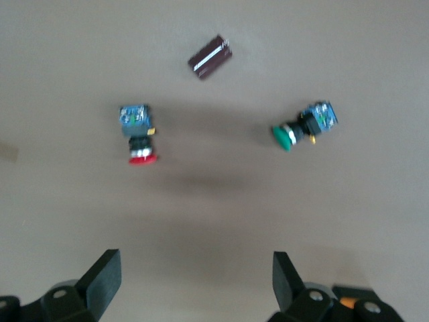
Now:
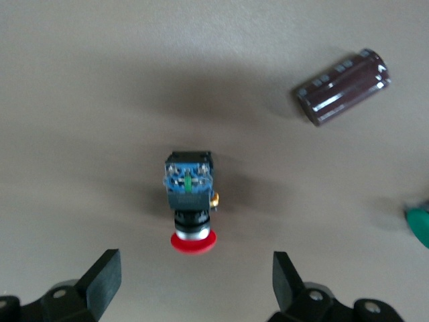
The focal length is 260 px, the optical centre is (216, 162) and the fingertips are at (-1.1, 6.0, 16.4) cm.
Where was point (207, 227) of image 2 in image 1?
[148, 147]
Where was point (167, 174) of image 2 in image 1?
[120, 115]
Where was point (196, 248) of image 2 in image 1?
[142, 161]
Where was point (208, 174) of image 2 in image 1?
[144, 112]
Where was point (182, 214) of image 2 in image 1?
[132, 141]
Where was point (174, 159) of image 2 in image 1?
[124, 106]
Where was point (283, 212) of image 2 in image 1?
[197, 137]
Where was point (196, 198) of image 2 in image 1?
[138, 128]
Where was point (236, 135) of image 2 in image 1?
[161, 92]
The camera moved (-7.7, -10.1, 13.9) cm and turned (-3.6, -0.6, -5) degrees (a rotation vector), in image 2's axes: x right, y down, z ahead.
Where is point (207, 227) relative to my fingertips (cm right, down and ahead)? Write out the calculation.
In image 1: (148, 147)
Lens distortion: small
Corrected for the turn = (148, 147) rotated by (3.6, 0.6, 5) degrees = (153, 125)
Shift in y = 125 - 227 = -102 px
Pixels from centre = 125 - 162 = -37 px
Depth = (focal length × move down - pixels from centre × move ahead) / shift = (260 × (-10.1) - (-37) × 13.9) / (-102) = (-2626 - (-514.3)) / (-102) = -2111.7 / (-102) = 20.7 cm
Right of the camera = (x - centre x) × depth / focal length = (207 - 216) × 20.7 / 260 = -0.7 cm
Down from the camera = (y - centre y) × depth / focal length = (227 - 162) × 20.7 / 260 = 5.2 cm
Offset = (right, down, depth) - fingertips = (-0.7, 5.2, 20.7) - (-1.1, 6.0, 16.4) = (0.4, -0.8, 4.3) cm
Between the fingers? no
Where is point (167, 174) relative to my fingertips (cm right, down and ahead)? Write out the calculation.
In image 1: (120, 115)
Lens distortion: small
Corrected for the turn = (120, 115) rotated by (3.6, 0.6, 5) degrees = (127, 90)
Shift in y = 90 - 174 = -84 px
Pixels from centre = 90 - 162 = -72 px
Depth = (focal length × move down - pixels from centre × move ahead) / shift = (260 × (-10.1) - (-72) × 13.9) / (-84) = (-2626 - (-1000.8)) / (-84) = -1625.2 / (-84) = 19.3 cm
Right of the camera = (x - centre x) × depth / focal length = (167 - 216) × 19.3 / 260 = -3.6 cm
Down from the camera = (y - centre y) × depth / focal length = (174 - 162) × 19.3 / 260 = 0.9 cm
Offset = (right, down, depth) - fingertips = (-3.6, 0.9, 19.3) - (-1.1, 6.0, 16.4) = (-2.5, -5.1, 2.9) cm
Between the fingers? no
